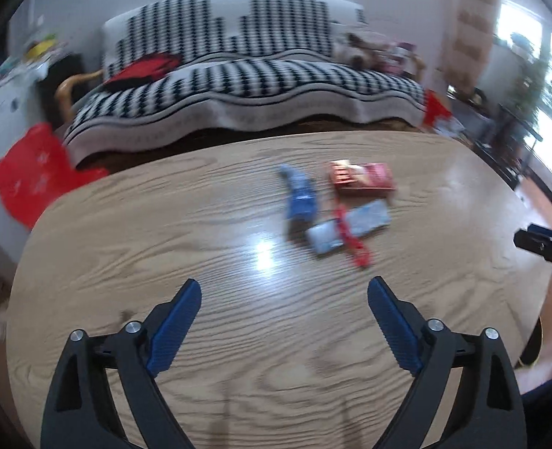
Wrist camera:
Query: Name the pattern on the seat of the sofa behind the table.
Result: Black and white checks
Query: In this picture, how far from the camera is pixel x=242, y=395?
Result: Roughly 6.0 in
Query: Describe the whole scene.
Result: A light wooden table with a rounded far edge fills most of the view, with a few small blue, grey and red items grouped on it. Two dark gripper fingers reach in from the bottom of the photo. Behind the table is a sofa with patterned covers, and a bright window is at the right.
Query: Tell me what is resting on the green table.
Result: The table is light wood-coloured rather than green, and a few small blue, grey and red items are resting on it.
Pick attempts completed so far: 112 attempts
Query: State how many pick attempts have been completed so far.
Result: So far, 112 pick attempts have been completed.
